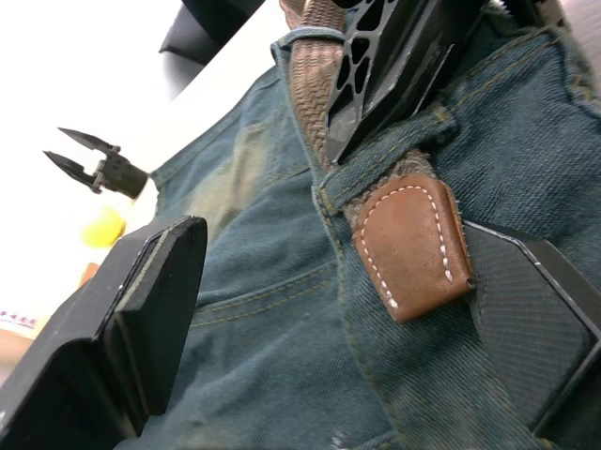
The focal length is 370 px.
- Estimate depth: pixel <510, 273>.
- Approximately 7.4 cm.
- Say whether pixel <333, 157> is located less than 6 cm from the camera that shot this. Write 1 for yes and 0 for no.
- 0
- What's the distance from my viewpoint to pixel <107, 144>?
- Approximately 55.7 cm.
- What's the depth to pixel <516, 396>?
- Approximately 7.0 cm.
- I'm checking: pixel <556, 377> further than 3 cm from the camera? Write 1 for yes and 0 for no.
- 1
